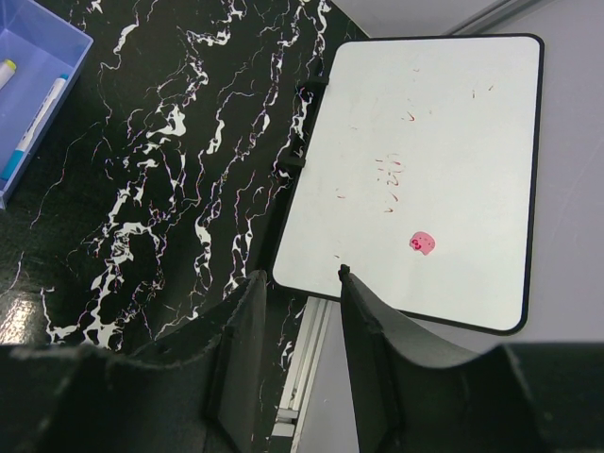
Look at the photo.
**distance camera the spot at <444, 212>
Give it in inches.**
17.6 in

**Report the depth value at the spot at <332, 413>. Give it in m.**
0.528 m

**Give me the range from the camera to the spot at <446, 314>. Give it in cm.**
40.5 cm

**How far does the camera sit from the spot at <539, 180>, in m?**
0.439 m

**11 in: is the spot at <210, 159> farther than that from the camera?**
yes

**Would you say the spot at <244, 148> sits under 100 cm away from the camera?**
yes

